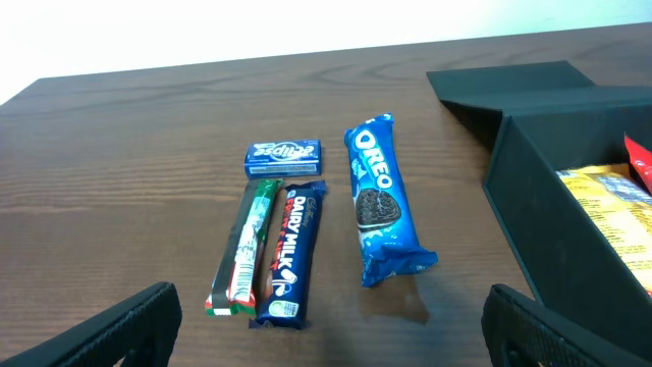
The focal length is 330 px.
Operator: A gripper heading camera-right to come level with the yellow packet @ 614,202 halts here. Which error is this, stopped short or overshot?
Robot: stopped short
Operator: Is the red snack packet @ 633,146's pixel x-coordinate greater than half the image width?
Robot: yes
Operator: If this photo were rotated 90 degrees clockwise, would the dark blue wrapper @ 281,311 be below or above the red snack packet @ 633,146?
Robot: above
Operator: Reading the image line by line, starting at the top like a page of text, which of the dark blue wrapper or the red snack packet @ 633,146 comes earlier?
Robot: the red snack packet
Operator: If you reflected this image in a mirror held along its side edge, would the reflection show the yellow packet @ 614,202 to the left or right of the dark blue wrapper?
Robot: left
